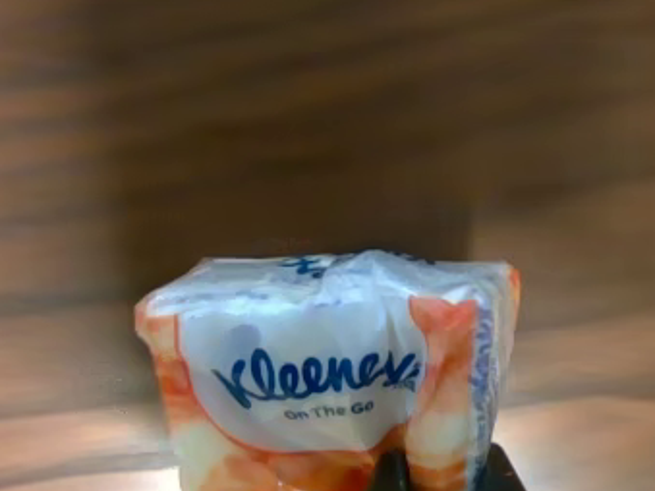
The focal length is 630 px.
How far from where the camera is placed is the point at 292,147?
10.5 centimetres

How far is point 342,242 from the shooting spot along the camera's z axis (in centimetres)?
10.8

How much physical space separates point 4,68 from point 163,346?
4.8cm

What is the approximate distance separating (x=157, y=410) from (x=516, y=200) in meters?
0.072

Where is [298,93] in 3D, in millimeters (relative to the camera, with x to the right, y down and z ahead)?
(-4, -24, 104)

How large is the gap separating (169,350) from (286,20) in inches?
2.12

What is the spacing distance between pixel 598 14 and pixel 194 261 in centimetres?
7.9

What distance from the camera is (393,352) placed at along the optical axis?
8.8 centimetres

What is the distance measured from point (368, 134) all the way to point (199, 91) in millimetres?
27

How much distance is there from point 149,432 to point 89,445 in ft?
0.033

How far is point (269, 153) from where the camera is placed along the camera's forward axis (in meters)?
0.106

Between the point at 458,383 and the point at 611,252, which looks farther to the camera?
the point at 611,252

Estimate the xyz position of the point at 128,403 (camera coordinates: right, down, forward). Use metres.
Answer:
(-0.033, 0.027, 0.113)

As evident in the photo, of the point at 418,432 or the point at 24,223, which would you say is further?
the point at 24,223

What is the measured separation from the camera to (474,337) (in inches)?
3.28

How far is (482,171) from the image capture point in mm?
106

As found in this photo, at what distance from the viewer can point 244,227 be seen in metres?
0.108

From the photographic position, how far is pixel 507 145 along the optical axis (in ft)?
0.346

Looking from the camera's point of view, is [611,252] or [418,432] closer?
[418,432]

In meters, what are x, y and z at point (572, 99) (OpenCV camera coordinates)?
(0.042, -0.025, 0.104)

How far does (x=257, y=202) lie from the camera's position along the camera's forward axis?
0.351 feet
